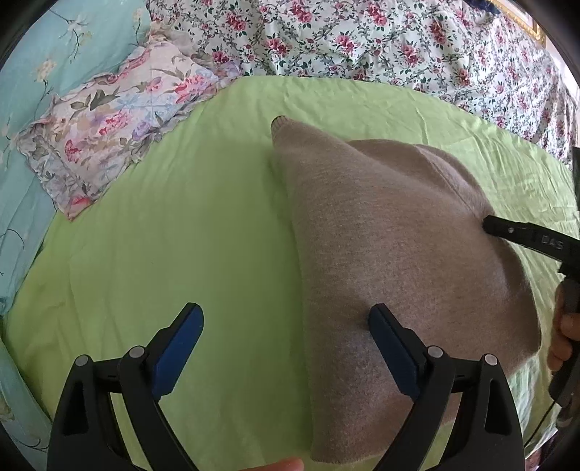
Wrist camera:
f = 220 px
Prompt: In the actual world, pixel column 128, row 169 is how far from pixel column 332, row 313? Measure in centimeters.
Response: 37.0 centimeters.

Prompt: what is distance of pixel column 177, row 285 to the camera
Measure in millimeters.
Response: 187 millimeters.

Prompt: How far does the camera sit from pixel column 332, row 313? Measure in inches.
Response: 4.8 inches.

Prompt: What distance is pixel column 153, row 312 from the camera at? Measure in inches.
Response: 6.7 inches.

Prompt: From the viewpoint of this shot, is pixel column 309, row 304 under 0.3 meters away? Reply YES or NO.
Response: YES.

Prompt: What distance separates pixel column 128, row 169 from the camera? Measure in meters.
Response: 0.289 meters.

